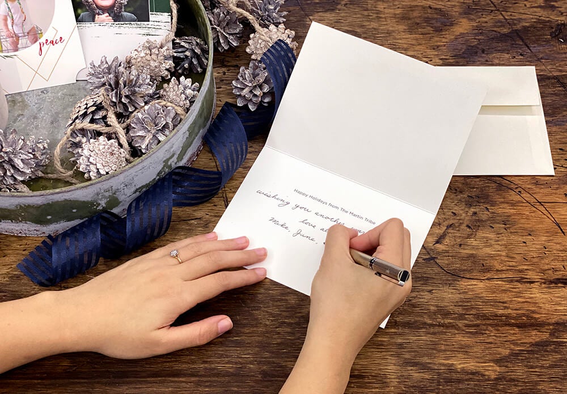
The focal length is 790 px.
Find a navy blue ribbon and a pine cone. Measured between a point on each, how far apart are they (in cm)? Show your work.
Navy blue ribbon: at (163, 192), depth: about 79.0 cm
Pine cone: at (273, 37), depth: about 87.6 cm
Offset across the image: about 20.3 cm
Depth offset = 87.6 - 79.0 = 8.6 cm
Distance = sqrt(offset across the image^2 + depth offset^2) = sqrt(20.3^2 + 8.6^2) = 22.0 cm
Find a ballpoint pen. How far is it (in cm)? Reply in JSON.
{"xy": [381, 267], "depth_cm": 72.6}
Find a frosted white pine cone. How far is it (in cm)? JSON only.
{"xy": [101, 157], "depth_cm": 76.0}
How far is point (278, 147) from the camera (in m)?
0.855
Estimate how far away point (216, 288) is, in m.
0.760
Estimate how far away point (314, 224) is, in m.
0.816
